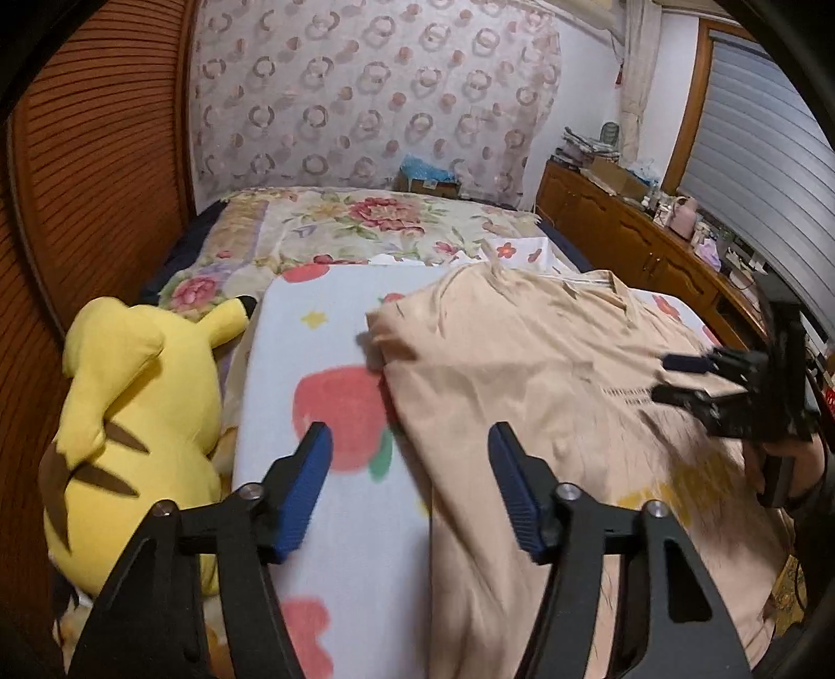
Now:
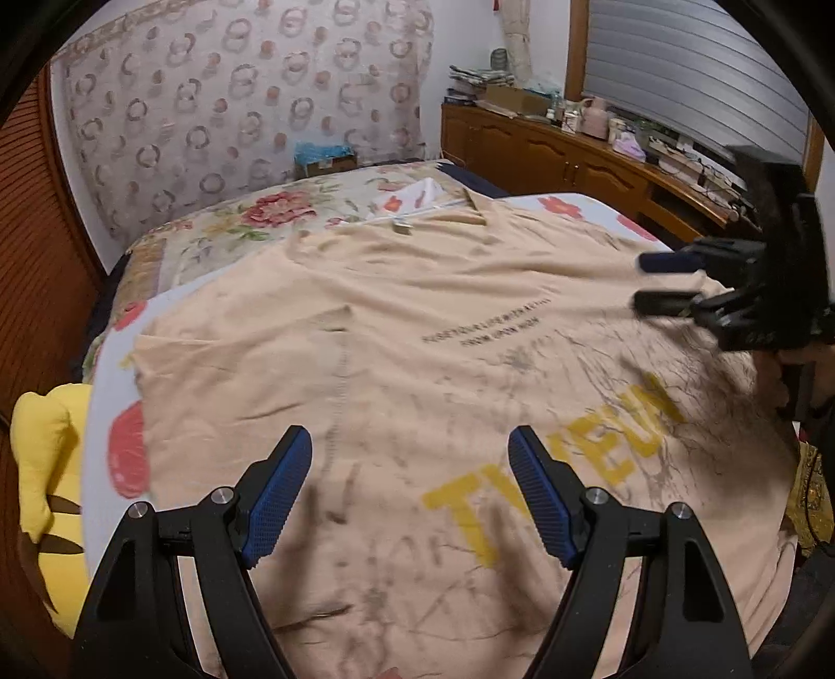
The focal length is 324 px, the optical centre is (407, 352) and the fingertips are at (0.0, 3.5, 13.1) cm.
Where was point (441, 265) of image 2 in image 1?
[603, 334]
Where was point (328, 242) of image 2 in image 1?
[519, 282]
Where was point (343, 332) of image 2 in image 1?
[554, 370]
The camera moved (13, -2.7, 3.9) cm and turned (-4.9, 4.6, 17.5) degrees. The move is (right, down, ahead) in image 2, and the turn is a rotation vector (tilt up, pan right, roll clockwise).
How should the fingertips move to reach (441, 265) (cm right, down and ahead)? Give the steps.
Match in image 1: (603, 334)
Lens distortion: too large to triangulate
Depth by eye ≈ 25.4 cm
Right of the camera ≈ 2.7 cm
Down from the camera ≈ -7.1 cm
From the fingertips = (right, down, depth) − fingertips = (2.7, -7.1, 25.4) − (0.0, 3.5, 13.1) = (2.7, -10.6, 12.3) cm
Would the fingertips close on that exact spot? no
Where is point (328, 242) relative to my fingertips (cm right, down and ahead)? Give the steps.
Match in image 1: (519, 282)
Lens distortion: too large to triangulate
Depth by eye ≈ 27.2 cm
Right of the camera ≈ -7.1 cm
Down from the camera ≈ -9.9 cm
From the fingertips = (right, down, depth) − fingertips = (-7.1, -9.9, 27.2) − (0.0, 3.5, 13.1) = (-7.1, -13.4, 14.1) cm
Would the fingertips close on that exact spot? no
